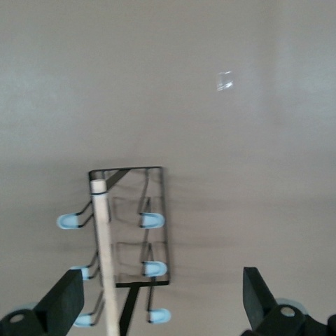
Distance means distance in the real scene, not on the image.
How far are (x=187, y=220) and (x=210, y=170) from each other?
102mm

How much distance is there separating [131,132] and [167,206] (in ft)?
0.485

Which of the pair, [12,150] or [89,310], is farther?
[89,310]

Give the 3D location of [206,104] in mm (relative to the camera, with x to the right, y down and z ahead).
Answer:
(67, -110, 465)

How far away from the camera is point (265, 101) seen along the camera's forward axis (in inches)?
18.07

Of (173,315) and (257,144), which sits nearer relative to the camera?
(257,144)

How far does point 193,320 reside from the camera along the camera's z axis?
53.3 centimetres

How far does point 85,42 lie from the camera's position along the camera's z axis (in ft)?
1.505

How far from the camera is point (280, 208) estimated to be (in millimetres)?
488

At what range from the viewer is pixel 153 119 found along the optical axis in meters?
0.473

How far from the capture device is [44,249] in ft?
1.715

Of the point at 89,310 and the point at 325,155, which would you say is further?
the point at 89,310

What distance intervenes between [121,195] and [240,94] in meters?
0.276

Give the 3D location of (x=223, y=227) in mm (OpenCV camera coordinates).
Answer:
(102, 111, 499)

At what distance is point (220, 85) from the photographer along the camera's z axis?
45.9cm

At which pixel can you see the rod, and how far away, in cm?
(105, 259), 33.3 cm

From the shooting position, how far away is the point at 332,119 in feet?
1.503

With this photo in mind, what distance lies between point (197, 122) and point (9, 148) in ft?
1.107
